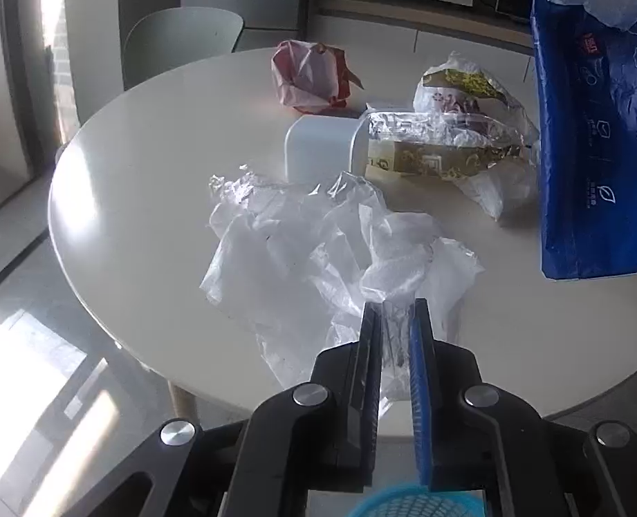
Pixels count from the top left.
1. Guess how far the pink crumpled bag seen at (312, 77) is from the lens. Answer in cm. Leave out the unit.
46.2
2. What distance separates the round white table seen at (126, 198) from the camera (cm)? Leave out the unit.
34.9
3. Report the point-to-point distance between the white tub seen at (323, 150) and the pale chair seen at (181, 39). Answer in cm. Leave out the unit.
91.0
